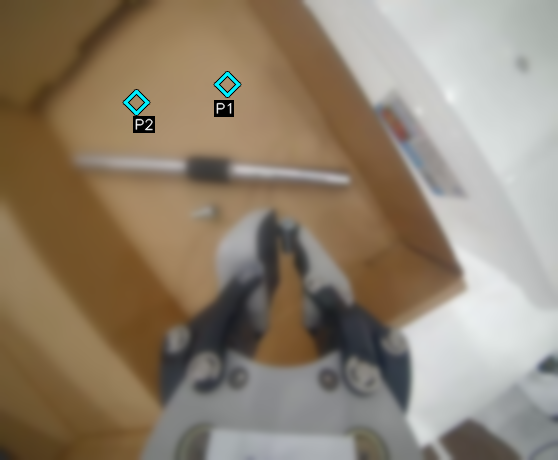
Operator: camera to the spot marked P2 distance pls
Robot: Close to 16.3 centimeters.
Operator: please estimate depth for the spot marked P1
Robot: That's 15.6 centimeters.
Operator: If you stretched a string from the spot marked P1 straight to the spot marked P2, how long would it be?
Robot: Straight line: 7.6 centimeters.
